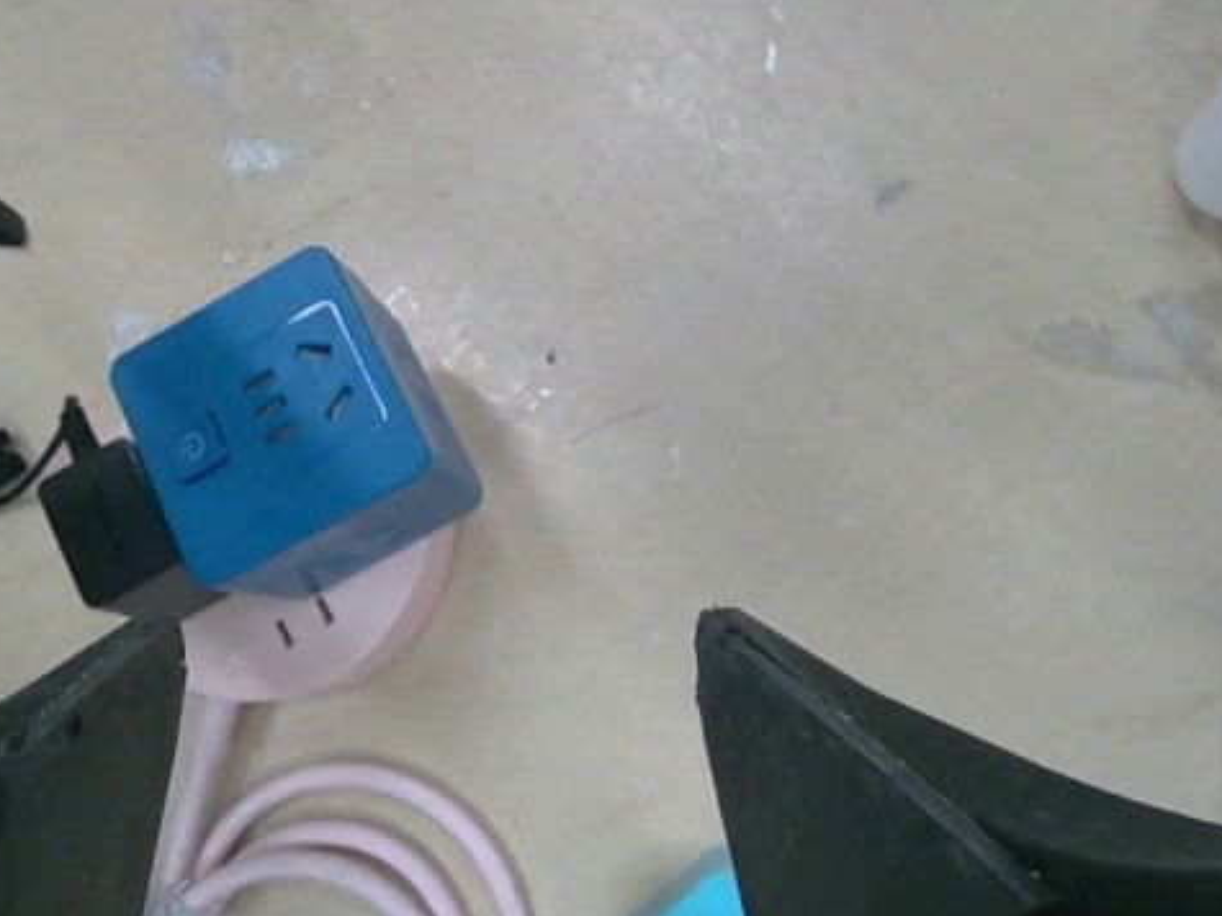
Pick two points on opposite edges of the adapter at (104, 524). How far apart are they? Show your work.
Actual size ≈ 2.6 cm
Opposite edges: (61, 548), (155, 496)
Size in the image = √((155 - 61)² + (548 - 496)²) = 107 px
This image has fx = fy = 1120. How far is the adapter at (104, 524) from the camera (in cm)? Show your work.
Distance = focal length · actual size / size in the image = 1120 · 2.6 / 107 = 27.2 cm
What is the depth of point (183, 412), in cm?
24.8
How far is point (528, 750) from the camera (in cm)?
30.4
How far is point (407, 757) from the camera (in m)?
0.312
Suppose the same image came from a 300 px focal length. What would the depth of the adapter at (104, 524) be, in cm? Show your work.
Distance = focal length · actual size / size in the image = 300 · 2.6 / 107 = 7.3 cm
